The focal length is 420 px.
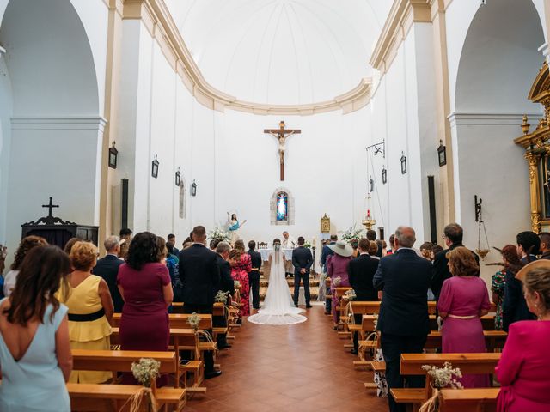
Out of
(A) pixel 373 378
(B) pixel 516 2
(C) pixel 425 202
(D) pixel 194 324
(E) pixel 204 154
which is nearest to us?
(D) pixel 194 324

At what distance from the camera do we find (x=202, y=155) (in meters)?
15.1

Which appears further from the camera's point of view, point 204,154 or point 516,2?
point 204,154

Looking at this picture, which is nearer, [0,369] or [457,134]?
[0,369]

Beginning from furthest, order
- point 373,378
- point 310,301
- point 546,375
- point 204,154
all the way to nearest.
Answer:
point 204,154, point 310,301, point 373,378, point 546,375

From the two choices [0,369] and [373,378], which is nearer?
[0,369]

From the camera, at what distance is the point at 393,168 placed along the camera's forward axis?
11.0 metres

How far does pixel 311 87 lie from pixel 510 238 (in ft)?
37.8

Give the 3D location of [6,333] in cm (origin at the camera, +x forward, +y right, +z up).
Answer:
(197, -126, -60)

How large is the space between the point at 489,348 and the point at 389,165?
25.2ft

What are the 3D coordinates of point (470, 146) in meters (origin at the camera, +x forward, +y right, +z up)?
(7.77, 3.63, 1.11)

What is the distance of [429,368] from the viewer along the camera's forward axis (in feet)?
9.51

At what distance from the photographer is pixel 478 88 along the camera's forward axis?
7.79 m

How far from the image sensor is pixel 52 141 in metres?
7.88

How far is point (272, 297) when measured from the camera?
9.37m

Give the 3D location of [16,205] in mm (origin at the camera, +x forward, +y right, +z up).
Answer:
(7812, -4814, 8)

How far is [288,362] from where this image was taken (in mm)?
5590

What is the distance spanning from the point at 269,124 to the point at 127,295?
14.5 meters

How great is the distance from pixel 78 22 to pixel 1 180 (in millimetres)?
3174

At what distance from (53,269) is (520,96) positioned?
333 inches

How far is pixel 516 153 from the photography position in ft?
25.6

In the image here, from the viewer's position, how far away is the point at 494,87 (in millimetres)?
7805

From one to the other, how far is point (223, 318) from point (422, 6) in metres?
7.62
